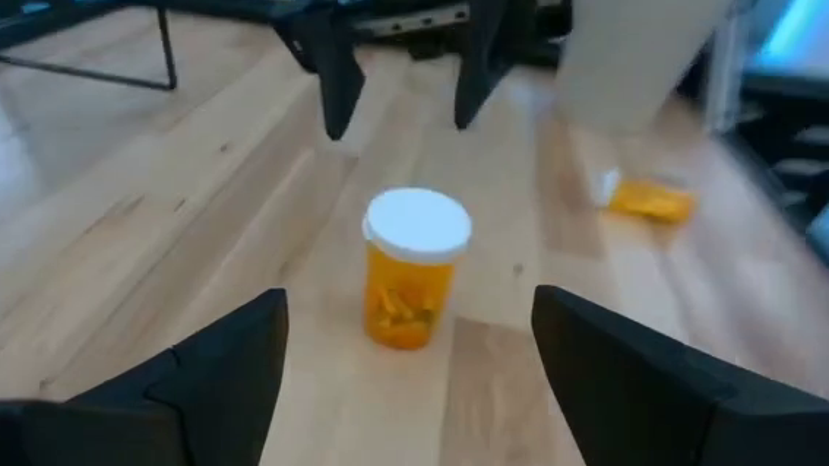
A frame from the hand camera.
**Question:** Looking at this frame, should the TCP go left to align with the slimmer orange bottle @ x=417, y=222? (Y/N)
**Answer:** N.

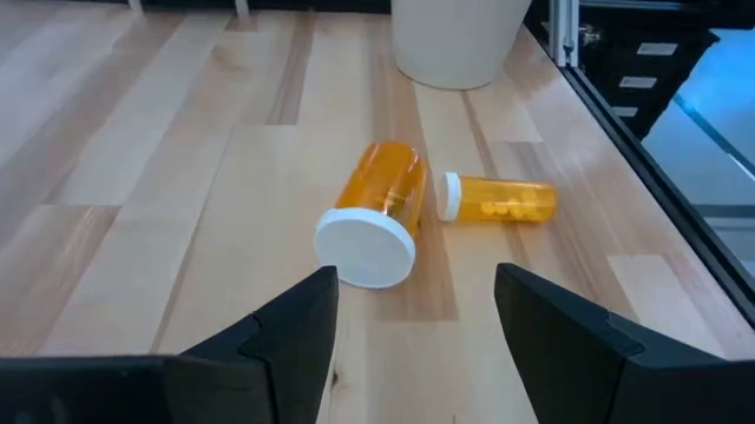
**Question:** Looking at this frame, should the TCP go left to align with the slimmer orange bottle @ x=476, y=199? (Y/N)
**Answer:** N.

